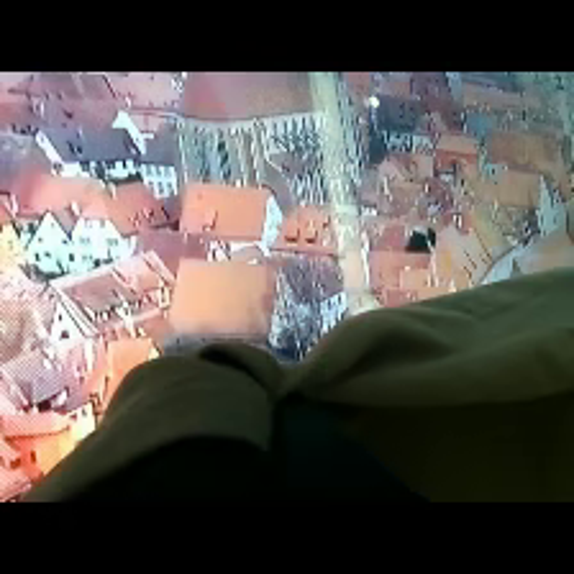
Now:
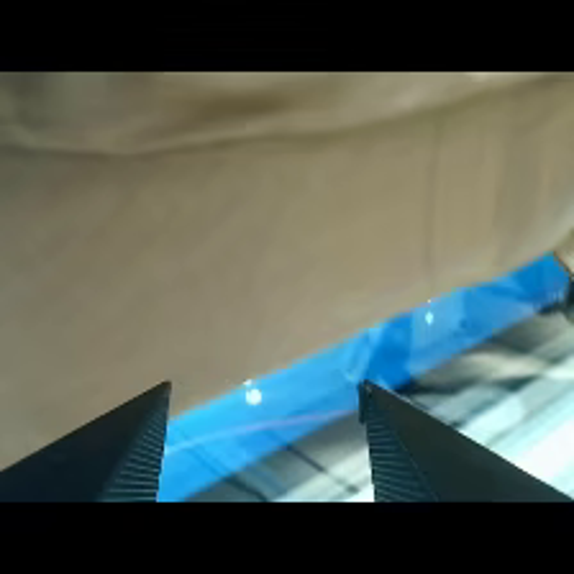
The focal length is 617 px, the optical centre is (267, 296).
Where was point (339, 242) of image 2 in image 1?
out of view
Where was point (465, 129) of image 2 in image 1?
out of view
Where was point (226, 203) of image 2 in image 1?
out of view
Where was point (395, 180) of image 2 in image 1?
out of view
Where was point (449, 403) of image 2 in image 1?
out of view
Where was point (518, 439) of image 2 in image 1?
out of view
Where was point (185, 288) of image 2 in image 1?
out of view
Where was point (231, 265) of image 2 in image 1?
out of view
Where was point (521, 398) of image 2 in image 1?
out of view
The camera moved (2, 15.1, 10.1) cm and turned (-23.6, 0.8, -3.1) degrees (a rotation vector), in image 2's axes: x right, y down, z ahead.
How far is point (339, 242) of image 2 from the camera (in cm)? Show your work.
Match in image 1: out of view, so can't triangulate
Depth ≈ 32.2 cm
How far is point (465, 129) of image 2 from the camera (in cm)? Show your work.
Match in image 1: out of view, so can't triangulate
Depth ≈ 35.5 cm
